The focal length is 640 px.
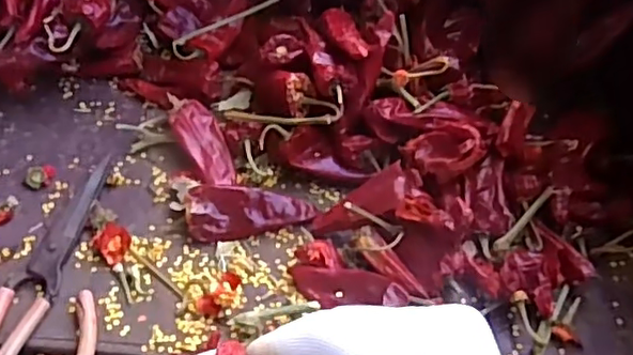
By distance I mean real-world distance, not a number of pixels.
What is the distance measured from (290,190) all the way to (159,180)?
0.312 feet

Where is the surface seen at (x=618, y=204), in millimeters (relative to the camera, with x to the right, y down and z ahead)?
(210, 19, 446)

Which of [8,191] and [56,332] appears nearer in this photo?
[56,332]

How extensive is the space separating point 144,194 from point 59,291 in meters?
0.092

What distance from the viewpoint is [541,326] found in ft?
1.309

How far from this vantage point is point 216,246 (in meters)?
0.430

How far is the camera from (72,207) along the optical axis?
442mm

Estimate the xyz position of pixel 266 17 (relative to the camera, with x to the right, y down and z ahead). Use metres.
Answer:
(-0.044, -0.142, 0.569)

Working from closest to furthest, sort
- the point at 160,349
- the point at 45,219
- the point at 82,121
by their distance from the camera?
the point at 160,349, the point at 45,219, the point at 82,121

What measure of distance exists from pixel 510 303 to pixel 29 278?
303 millimetres

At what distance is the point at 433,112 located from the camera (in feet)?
1.499

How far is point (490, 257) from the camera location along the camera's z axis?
42.6cm

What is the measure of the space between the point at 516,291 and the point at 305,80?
0.204m

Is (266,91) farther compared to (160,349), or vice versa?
(266,91)

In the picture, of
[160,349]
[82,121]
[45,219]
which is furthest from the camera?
[82,121]

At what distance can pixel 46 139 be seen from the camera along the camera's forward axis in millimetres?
489

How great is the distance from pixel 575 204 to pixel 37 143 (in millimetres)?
400

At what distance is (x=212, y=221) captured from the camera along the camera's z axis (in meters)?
0.433

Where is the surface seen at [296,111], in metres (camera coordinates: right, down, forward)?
(-0.014, -0.047, 0.458)

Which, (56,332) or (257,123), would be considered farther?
(257,123)

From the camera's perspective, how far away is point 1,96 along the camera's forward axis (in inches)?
20.20

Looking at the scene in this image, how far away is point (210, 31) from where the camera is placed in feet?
1.761

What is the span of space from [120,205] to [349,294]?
17.7 centimetres
